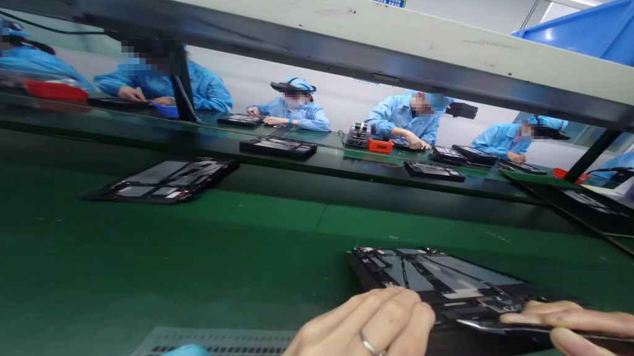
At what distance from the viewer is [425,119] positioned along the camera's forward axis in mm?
1211

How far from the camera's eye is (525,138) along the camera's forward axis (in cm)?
109.2

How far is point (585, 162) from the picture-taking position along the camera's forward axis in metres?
0.692

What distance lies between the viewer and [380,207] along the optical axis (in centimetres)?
122.6

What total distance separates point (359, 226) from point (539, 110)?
3.303 feet

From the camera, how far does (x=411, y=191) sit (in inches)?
45.72

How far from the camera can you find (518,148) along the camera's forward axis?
1.118 m

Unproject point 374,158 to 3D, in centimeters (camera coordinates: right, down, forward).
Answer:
(29.1, -13.5, 98.9)

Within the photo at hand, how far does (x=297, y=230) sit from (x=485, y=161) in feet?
3.645

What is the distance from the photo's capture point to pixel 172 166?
0.659 m

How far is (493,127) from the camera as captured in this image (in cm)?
106.9

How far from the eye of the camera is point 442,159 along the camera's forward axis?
0.872 m

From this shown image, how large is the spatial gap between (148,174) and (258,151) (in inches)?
11.64

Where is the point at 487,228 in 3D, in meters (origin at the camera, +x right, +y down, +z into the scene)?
(0.437, 0.184, 0.424)

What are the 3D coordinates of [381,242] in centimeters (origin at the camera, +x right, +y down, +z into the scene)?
(12.7, 16.8, 38.5)
